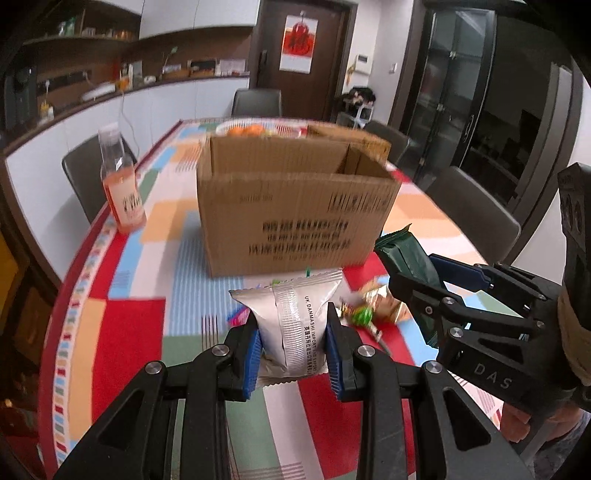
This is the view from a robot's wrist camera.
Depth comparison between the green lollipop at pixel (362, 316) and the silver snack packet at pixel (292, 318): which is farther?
the green lollipop
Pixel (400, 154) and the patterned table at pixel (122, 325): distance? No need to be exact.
96 cm
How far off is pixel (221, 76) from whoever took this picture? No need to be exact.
142 cm
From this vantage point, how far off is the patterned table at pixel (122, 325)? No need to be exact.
22 cm
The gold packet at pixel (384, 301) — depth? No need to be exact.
27 cm
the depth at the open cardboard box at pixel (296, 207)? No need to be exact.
24 cm
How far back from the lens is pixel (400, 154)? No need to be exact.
76 cm
